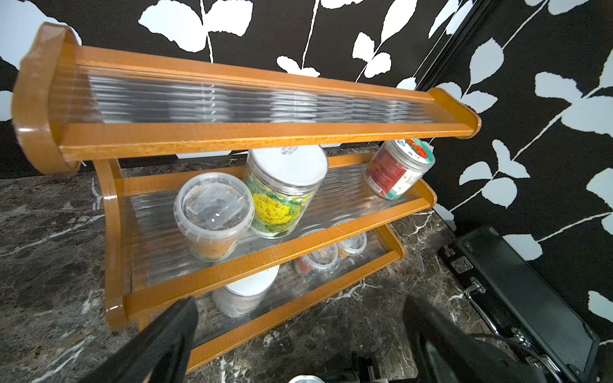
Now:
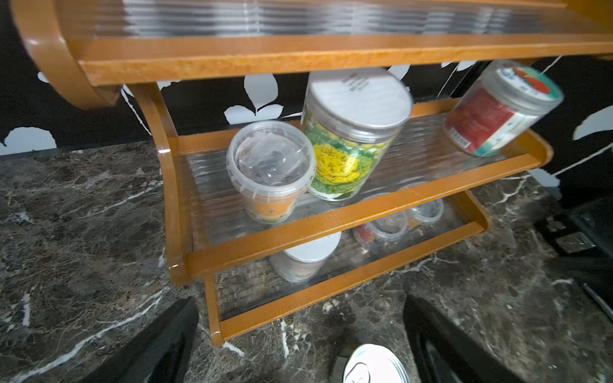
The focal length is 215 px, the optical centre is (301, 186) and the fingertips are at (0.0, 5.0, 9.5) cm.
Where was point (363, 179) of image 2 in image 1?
[295, 220]
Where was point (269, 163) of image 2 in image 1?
[214, 209]
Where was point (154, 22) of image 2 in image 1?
[121, 107]
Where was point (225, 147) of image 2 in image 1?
[172, 189]
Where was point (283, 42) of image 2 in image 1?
[226, 128]
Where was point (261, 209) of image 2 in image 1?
[204, 249]
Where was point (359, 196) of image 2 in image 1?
[296, 233]
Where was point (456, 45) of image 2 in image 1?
[351, 133]
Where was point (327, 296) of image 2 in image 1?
[267, 328]
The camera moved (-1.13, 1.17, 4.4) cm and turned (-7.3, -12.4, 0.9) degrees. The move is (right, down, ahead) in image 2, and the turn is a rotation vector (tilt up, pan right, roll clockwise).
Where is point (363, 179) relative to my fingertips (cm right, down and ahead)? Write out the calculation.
Same point in image 1: (295, 220)
Lens distortion: small
Without the rotation = (295, 220) rotated by (7.3, 12.4, -0.9) degrees = (342, 192)
Shift in x = 342 − 363 = -21 px
Pixels from centre = 342 − 301 = 41 px
Depth = (focal length × move right − pixels from centre × move ahead) / shift = (215 × (-1.13) − 41 × 4.4) / (-21) = (-242.95 − 180.4) / (-21) = -423.35 / (-21) = 20.2 cm
Right of the camera = (x − centre x) × depth / focal length = (363 − 301) × 20.2 / 215 = 5.8 cm
Down from the camera = (y − centre y) × depth / focal length = (179 − 186) × 20.2 / 215 = -0.7 cm
From the fingertips = (right, down, depth) − fingertips = (5.8, -0.7, 20.2) − (0.0, 5.0, 9.5) = (5.8, -5.7, 10.7) cm
Between the fingers? no
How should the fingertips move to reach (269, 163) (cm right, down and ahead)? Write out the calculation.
Same point in image 1: (214, 209)
Lens distortion: small, but non-square pixels can throw off triangulation
Depth ≈ 16.4 cm
Right of the camera ≈ -2.4 cm
Down from the camera ≈ -1.6 cm
From the fingertips = (right, down, depth) − fingertips = (-2.4, -1.6, 16.4) − (0.0, 5.0, 9.5) = (-2.4, -6.6, 6.9) cm
Between the fingers? no
